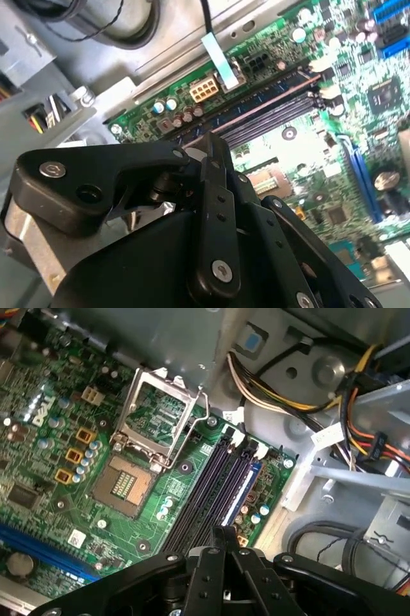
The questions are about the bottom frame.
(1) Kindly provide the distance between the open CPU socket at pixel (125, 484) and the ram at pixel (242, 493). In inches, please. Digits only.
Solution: 3.8
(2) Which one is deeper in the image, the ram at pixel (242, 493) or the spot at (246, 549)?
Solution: ram at pixel (242, 493)
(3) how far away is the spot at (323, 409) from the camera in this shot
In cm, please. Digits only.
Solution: 20.1
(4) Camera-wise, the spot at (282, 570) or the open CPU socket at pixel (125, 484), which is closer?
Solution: spot at (282, 570)
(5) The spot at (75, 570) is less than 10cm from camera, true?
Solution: no
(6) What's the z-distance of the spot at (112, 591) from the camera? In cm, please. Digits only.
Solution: 8.6
